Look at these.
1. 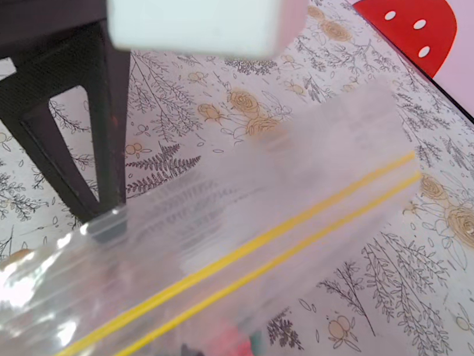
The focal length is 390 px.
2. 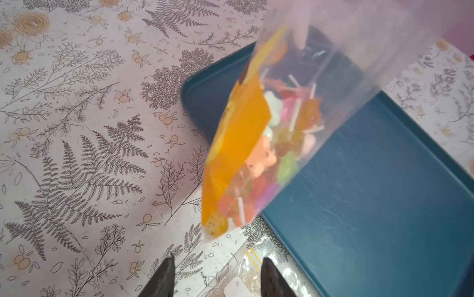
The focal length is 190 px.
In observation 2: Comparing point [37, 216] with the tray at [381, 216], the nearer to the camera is point [37, 216].
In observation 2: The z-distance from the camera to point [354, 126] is 11.0 inches.
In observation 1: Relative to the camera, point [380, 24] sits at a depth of 22.6 inches.
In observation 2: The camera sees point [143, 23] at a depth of 10.8 inches.
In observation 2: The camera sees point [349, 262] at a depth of 8.3 inches.
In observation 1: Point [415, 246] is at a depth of 12.7 inches.
